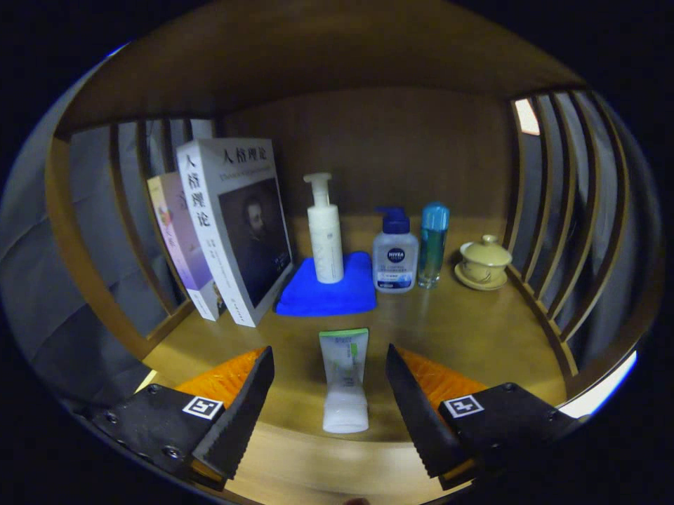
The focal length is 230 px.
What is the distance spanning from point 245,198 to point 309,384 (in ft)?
0.836

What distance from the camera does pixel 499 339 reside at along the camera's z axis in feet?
0.659

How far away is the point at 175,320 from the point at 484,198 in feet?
1.761

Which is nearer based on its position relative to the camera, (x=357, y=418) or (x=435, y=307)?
(x=357, y=418)

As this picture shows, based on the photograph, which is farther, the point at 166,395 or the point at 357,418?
the point at 357,418

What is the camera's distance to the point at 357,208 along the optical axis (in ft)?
1.226

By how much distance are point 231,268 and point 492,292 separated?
358 mm

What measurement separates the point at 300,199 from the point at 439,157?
24.2 cm

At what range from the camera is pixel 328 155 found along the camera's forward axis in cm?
33.7

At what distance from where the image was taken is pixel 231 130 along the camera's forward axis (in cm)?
33.9

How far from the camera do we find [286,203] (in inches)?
15.44

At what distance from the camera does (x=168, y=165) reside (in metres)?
0.250

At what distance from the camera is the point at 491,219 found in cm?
32.4

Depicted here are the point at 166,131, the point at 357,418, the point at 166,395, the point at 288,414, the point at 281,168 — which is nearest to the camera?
the point at 166,395

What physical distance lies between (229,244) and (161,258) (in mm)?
599

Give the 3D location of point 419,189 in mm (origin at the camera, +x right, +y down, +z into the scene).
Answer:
(130, -116, 334)

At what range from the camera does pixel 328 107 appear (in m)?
0.295

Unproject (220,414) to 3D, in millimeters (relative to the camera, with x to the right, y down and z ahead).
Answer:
(-46, 72, 59)

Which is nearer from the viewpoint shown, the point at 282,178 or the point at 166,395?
the point at 166,395

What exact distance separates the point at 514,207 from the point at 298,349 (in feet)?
1.310

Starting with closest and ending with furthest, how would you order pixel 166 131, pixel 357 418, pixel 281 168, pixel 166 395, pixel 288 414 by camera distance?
pixel 166 395, pixel 357 418, pixel 288 414, pixel 166 131, pixel 281 168

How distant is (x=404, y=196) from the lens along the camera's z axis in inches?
13.62

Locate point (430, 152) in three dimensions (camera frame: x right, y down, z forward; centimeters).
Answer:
(14.3, -17.6, 30.0)
